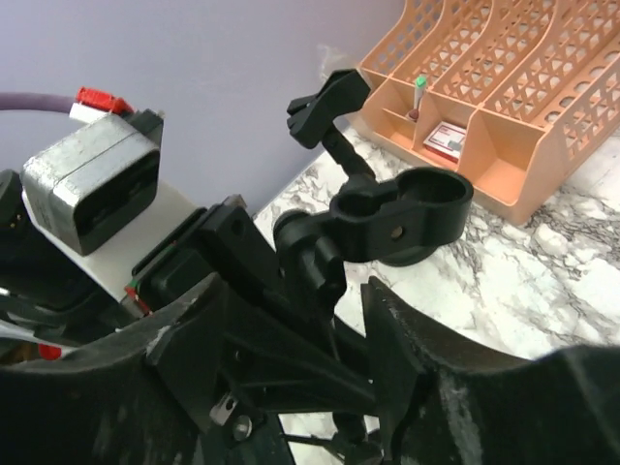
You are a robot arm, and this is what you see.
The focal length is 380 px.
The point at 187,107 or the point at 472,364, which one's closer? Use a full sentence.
In this photo, of the point at 472,364 and the point at 187,107, the one closer to the camera is the point at 472,364.

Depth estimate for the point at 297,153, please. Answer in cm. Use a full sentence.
The camera is separated from the point at 297,153 by 71.1 cm.

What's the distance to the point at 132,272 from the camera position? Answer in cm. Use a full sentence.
Relative to the camera, the point at 132,272 sits at a depth of 16.0 cm.

